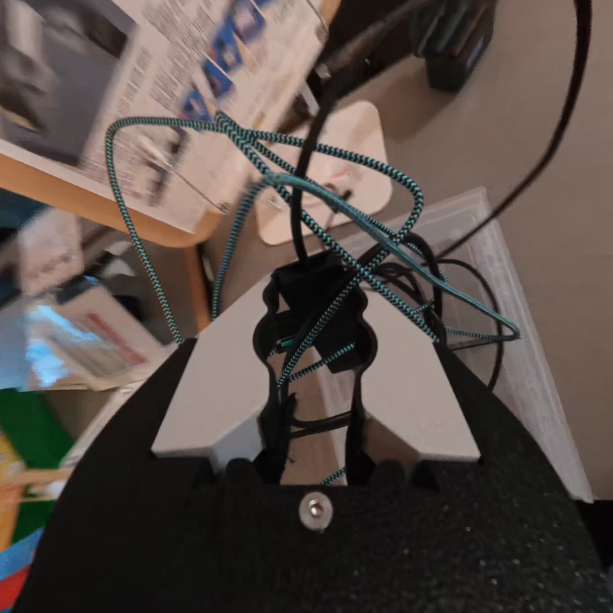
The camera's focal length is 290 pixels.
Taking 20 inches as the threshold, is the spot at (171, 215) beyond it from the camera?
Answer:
nope
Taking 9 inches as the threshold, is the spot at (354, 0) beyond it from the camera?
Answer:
yep
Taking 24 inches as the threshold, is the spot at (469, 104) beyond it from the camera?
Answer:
nope
